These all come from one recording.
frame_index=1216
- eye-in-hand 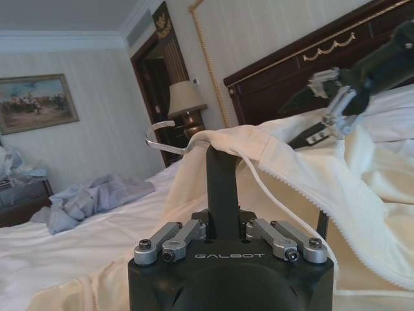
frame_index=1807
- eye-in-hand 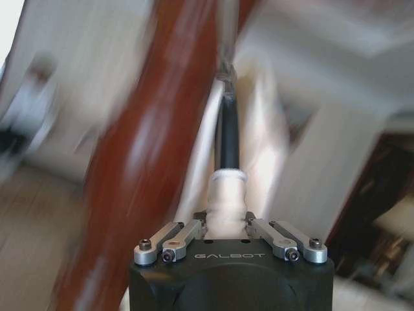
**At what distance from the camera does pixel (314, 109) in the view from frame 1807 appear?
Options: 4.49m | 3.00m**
3.00m

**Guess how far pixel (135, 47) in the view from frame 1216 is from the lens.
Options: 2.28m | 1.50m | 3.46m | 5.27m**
3.46m

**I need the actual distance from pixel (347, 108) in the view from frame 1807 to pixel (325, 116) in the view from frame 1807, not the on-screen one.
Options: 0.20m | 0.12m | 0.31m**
0.31m

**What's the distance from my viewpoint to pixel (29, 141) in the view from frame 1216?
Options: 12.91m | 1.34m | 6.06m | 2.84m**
2.84m

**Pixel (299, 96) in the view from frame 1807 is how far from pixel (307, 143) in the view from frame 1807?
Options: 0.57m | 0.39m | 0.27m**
0.57m

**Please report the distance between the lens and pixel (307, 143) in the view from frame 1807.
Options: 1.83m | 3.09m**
3.09m

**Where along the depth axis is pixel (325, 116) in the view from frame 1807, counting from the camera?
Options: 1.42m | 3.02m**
3.02m

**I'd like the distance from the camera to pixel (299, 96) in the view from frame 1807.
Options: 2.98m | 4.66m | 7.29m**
2.98m

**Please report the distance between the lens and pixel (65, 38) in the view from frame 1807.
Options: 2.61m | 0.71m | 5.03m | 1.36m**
2.61m

